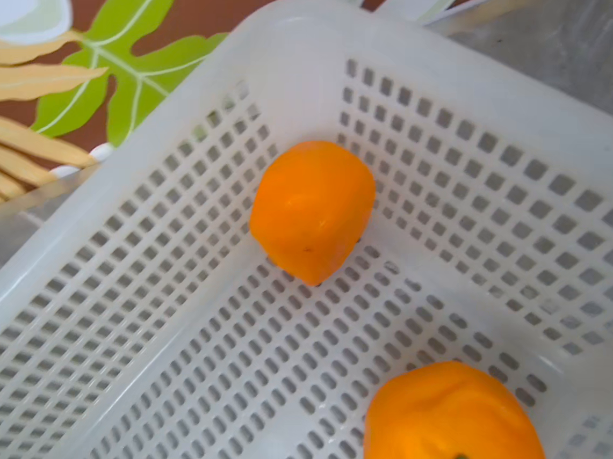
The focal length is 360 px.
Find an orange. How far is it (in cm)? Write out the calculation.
Pixel: (316, 193)
Opposite edges: (275, 263), (347, 150)
Span in pixels = √((347 − 275)² + (263 − 150)²) = 134 px
True span ≈ 6.7 cm
Depth = focal length × true span ÷ span in pixels = 360 × 6.7 ÷ 134 = 18.0 cm
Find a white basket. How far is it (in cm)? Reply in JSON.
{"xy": [563, 255], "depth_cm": 15.7}
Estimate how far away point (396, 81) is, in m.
0.168
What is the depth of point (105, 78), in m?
0.287
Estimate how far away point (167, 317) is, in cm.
23.9
